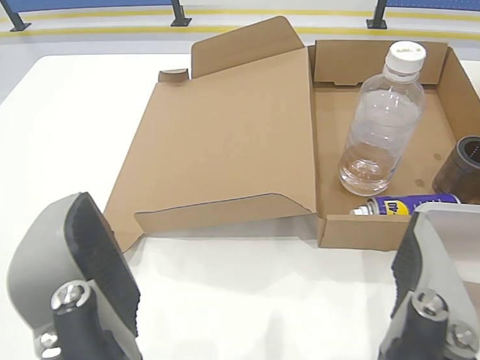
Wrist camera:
If the bottle @ [390, 106] slid sideways at a constant speed, which way, right or left, would get it out of the photo later?
=> left
A puck slides from the bottle @ [390, 106] horizontally toward the left border of the image. Will it go over the image's central vertical line?
=> yes
